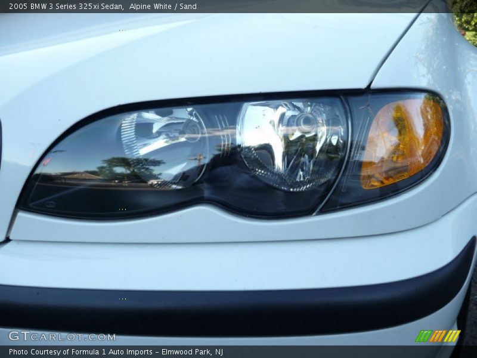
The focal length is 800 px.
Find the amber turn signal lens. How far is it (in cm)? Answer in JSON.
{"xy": [402, 141], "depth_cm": 111.4}
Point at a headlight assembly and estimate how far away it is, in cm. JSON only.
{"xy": [243, 154], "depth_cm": 111.6}
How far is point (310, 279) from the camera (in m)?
1.066
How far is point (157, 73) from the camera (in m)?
1.096
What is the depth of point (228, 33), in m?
1.126
